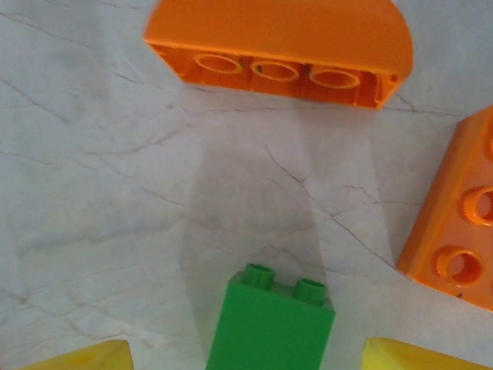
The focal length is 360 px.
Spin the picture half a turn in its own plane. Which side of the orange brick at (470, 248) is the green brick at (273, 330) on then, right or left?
right
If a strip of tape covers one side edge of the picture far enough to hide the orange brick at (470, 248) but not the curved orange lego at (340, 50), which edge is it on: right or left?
right
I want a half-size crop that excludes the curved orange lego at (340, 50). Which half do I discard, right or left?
right
